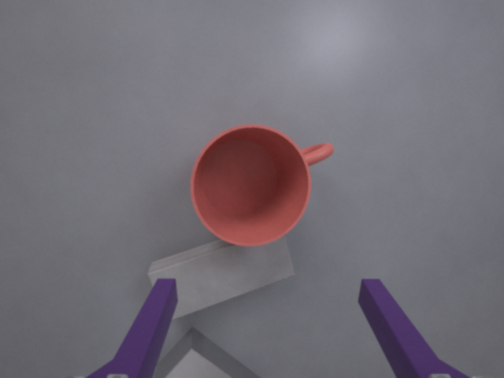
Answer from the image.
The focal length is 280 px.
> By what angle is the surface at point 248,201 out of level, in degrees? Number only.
0
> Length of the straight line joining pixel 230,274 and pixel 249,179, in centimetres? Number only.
9
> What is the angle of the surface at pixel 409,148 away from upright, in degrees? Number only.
90
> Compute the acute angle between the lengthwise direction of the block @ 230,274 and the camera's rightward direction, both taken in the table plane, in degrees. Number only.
16
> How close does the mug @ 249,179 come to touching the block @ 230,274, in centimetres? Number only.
1
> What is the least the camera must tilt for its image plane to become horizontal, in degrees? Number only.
13
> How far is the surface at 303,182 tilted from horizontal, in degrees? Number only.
89
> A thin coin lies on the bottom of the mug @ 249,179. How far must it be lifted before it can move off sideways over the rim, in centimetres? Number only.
7
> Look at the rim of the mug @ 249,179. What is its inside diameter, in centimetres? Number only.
9
